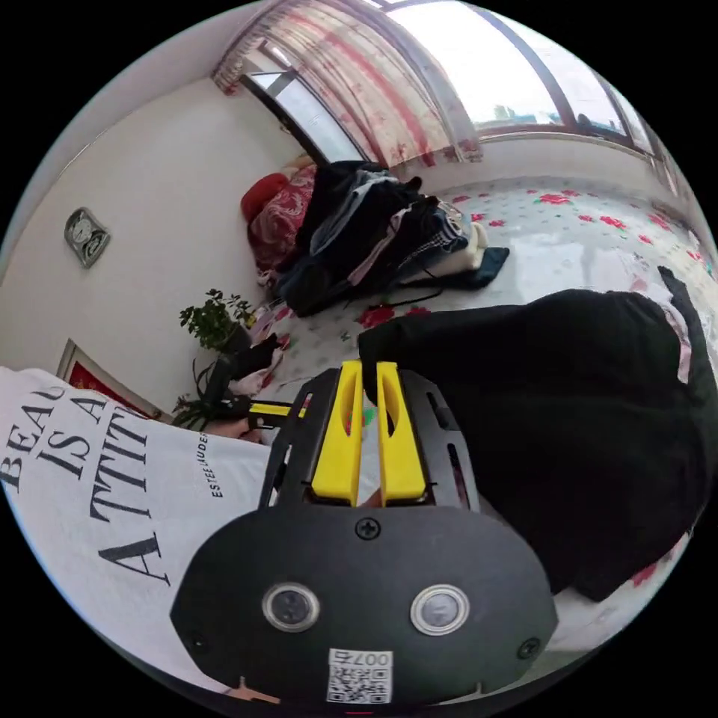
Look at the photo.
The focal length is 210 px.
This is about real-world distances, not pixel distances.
How long would a straight line from the spot at pixel (x=206, y=286) to the spot at pixel (x=266, y=296) be? Roughly is fine. Say it as you would aloud.

Fifty-six centimetres.

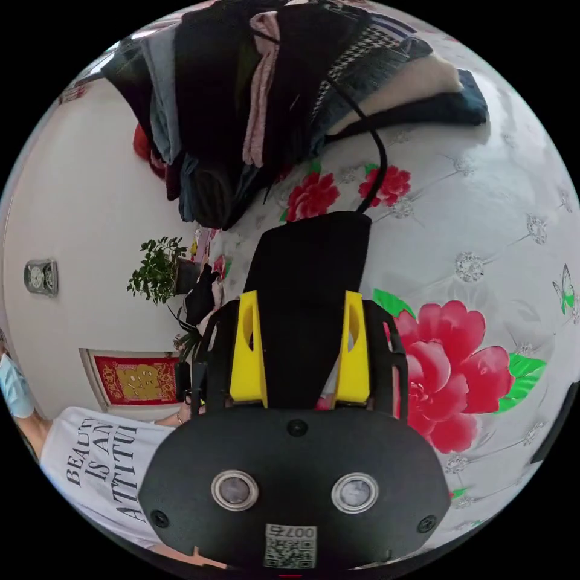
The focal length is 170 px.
How long would a straight line from the spot at pixel (x=364, y=232) to the spot at pixel (x=331, y=437) be? Roughly is fine. Say it as you would aloud.

Twenty-five centimetres.

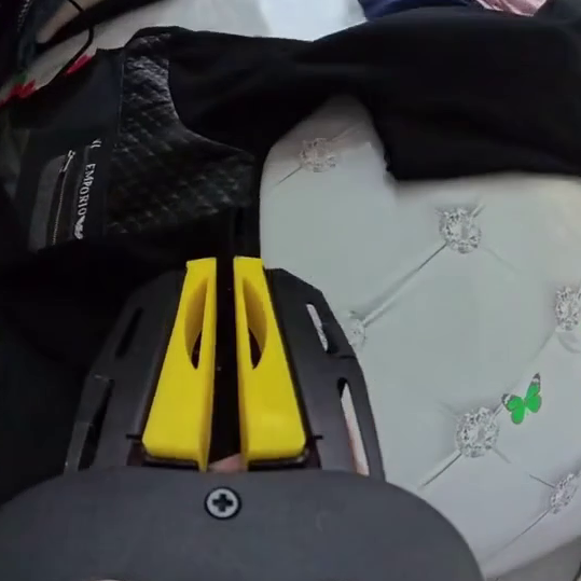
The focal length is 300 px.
How long would a straight line from the spot at pixel (x=398, y=61) to the spot at pixel (x=339, y=170) be? Roughly is fine. Say it as you would aloud.

Twelve centimetres.

